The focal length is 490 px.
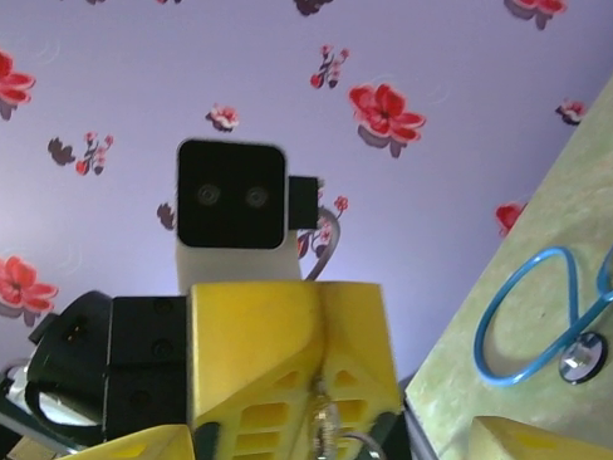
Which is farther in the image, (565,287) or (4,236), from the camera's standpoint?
(4,236)

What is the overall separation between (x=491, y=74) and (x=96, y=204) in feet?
1.974

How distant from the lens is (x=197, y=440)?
0.352ft

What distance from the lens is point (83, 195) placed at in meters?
0.715

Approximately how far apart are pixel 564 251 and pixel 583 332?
11.0 cm

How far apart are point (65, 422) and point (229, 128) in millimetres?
524

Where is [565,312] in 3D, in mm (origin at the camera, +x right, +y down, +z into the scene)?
(235, 74, 431)

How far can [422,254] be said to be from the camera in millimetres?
718

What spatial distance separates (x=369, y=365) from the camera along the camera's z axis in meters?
0.105

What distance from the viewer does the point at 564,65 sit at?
0.706 metres

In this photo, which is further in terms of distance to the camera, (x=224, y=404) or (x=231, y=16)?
(x=231, y=16)

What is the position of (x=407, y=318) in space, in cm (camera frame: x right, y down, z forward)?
(15.1, 13.3, 72.3)

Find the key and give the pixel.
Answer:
[322,425]

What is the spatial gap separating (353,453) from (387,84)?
0.647 metres

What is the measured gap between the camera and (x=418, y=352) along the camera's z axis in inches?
28.54

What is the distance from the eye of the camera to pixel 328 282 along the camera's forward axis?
0.103 meters

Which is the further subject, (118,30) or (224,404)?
(118,30)

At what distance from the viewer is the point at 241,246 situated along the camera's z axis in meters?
0.188
